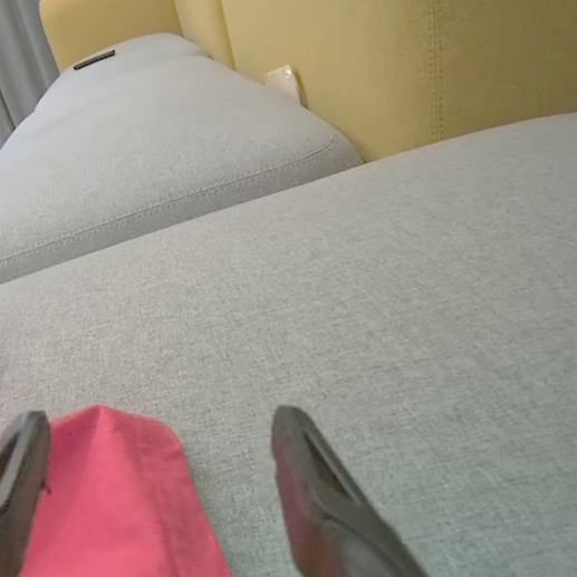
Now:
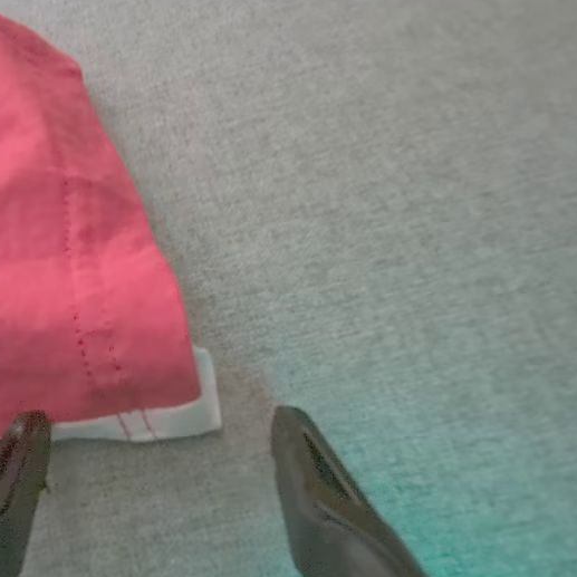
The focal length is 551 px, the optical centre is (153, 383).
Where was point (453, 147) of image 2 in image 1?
[505, 549]
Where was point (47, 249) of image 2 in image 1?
out of view
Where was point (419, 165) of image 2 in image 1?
[476, 566]
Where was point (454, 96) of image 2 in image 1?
[500, 492]
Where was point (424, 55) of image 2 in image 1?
[469, 444]
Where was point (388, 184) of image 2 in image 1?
out of view
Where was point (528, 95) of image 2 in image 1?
[565, 496]
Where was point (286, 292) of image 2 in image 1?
out of view
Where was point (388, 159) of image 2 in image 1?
[449, 556]
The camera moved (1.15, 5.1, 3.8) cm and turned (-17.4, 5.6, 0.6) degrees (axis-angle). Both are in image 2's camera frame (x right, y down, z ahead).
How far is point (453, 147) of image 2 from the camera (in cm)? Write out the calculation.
Same point in image 1: (505, 549)
Lens distortion: small
Corrected for the turn = (505, 549) rotated by (17.4, -5.6, -0.6) degrees = (422, 370)
Shift in y = 370 - 147 = 223 px
Pixels from centre = 370 - 383 = -13 px
Depth = (focal length * move down - pixels from centre * move ahead) / shift = (551 * 5.1 - (-13) * 3.8) / 223 = (2810.1 - (-49.4)) / 223 = 2859.5 / 223 = 12.8 cm
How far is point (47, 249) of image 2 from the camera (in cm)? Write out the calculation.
Same point in image 1: out of view, so can't triangulate
Depth by eye: about 10.7 cm
